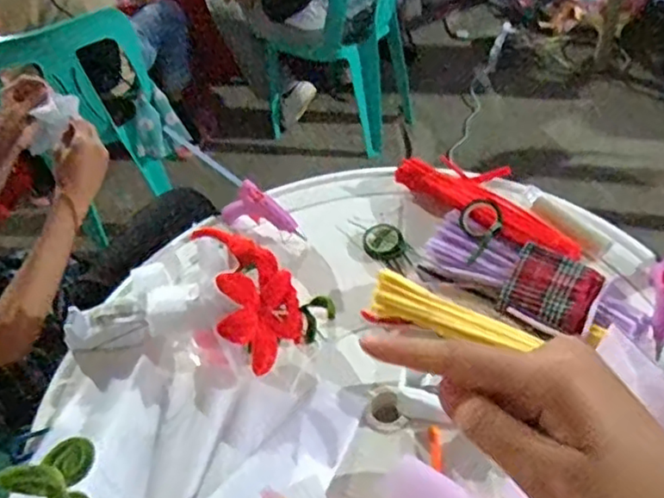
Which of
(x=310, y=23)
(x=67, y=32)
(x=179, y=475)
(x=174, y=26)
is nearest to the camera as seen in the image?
(x=179, y=475)

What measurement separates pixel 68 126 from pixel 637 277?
89.0cm

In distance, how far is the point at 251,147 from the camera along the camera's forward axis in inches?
91.15

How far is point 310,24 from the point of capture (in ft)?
6.103

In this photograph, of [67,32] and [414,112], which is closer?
[67,32]

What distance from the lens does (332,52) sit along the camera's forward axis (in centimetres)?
193.2

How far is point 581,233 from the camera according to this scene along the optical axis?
35.24 inches

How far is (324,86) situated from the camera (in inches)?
84.93

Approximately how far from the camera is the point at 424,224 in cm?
96.2

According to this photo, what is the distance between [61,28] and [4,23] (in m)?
0.161

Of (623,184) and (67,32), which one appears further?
(623,184)

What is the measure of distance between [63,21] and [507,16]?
5.639 ft

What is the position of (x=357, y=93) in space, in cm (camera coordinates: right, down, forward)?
(8.3, -49.4, 204.8)

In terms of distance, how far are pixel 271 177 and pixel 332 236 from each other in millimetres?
1432

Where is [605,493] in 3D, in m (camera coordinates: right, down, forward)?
(0.101, 0.091, 0.236)

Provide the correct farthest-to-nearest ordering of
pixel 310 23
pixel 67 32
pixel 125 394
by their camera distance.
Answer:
1. pixel 310 23
2. pixel 67 32
3. pixel 125 394

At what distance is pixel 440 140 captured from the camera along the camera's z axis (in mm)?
2237

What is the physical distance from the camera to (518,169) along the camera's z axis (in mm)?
2078

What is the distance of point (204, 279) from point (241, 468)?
0.232m

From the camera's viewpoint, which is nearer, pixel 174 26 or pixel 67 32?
pixel 67 32

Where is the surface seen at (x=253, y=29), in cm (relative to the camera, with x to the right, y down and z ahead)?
(-23.7, -66.5, 196.4)

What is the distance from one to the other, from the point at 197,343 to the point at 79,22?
1095 mm

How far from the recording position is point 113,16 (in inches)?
62.01
